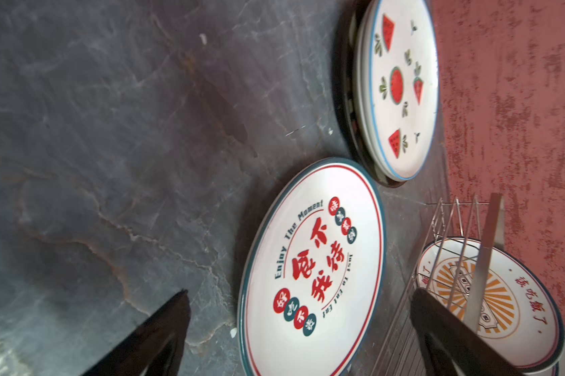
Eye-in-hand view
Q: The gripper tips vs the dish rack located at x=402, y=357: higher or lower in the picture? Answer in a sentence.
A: In the picture, the gripper tips appear higher than the dish rack located at x=402, y=357.
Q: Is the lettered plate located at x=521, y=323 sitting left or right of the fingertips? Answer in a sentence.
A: Relative to the gripper, the lettered plate located at x=521, y=323 is on the right.
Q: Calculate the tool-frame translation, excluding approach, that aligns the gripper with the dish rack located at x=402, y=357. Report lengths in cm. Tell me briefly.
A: You'd move 18.1 centimetres right and 35.8 centimetres down.
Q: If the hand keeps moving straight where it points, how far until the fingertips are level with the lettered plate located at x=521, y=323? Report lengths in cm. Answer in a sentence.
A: Projected onto the approach axis, the distance from the fingertips to the lettered plate located at x=521, y=323 comes to 12.9 centimetres.
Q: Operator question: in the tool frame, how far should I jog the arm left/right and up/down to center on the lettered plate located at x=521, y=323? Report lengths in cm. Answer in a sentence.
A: It's 31.1 centimetres right and 22.9 centimetres down in the gripper's frame.
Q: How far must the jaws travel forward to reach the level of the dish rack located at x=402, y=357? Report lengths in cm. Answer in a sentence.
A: For the fingertips to be even with the dish rack located at x=402, y=357, the arm must advance 15.5 centimetres.
